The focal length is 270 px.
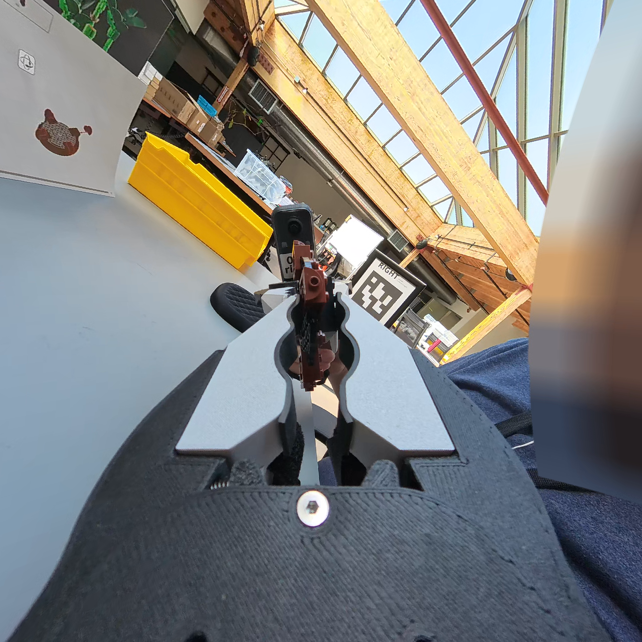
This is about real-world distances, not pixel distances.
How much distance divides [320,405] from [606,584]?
48.9cm

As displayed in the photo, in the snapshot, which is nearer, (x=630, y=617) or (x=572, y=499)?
(x=630, y=617)

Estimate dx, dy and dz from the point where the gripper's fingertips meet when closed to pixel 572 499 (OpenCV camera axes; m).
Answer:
(0.192, 0.150, 0.052)

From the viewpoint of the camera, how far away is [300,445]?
0.969ft

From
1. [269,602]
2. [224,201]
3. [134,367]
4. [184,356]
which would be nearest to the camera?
[269,602]

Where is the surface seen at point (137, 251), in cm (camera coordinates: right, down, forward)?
(-25.6, -9.6, 37.6)

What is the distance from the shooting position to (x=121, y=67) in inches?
14.06

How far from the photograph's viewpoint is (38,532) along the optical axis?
0.418 ft

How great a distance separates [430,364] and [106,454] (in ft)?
0.665

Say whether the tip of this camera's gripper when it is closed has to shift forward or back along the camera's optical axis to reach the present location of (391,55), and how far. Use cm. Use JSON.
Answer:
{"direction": "forward", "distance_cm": 342.2}

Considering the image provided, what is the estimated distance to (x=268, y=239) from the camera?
0.777m

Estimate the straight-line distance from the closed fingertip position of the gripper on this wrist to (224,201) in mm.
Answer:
505

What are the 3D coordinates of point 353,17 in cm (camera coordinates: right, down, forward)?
(40.6, -381.6, 339.1)

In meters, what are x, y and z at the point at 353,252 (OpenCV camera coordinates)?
(0.514, -1.073, 4.248)

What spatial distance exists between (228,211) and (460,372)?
527mm

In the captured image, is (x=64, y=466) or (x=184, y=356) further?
(x=184, y=356)

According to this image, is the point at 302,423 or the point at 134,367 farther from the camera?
the point at 302,423

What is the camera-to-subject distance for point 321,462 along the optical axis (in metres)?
0.357

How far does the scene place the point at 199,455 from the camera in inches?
2.51

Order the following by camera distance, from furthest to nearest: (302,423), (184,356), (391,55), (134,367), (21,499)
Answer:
(391,55), (302,423), (184,356), (134,367), (21,499)

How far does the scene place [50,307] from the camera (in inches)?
8.59

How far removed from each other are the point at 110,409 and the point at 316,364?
16.1 cm

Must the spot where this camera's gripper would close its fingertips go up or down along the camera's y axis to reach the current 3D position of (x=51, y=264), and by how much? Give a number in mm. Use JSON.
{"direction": "up", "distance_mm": 38}

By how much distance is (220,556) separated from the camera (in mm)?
45

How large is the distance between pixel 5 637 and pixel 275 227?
29.9 centimetres

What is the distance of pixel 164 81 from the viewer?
3161 mm

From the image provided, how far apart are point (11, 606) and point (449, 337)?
4.901 meters
